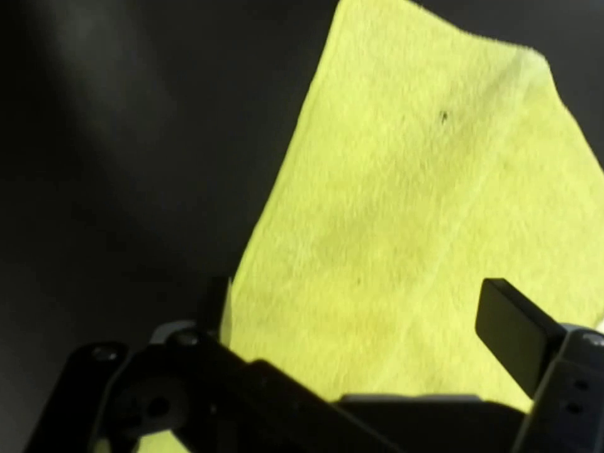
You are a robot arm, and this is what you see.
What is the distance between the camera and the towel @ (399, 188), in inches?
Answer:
10.5 in.
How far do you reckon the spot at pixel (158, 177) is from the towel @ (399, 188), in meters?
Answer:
0.133 m.
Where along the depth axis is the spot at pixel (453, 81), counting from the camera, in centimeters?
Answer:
27.9 cm.
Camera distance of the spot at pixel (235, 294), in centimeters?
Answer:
24.4 cm.
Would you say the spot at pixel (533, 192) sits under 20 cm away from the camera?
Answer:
No.
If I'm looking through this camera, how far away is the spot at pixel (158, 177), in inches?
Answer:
9.3 in.
